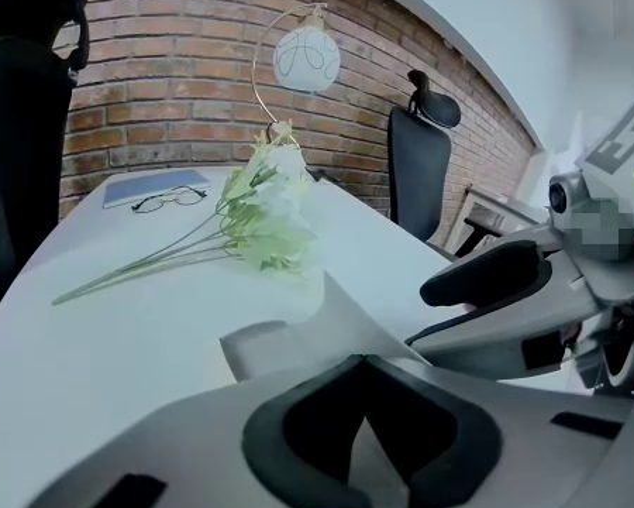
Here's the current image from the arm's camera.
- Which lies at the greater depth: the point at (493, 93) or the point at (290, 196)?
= point at (493, 93)
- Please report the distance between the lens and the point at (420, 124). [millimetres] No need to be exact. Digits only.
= 653
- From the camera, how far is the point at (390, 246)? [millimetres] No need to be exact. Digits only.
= 314
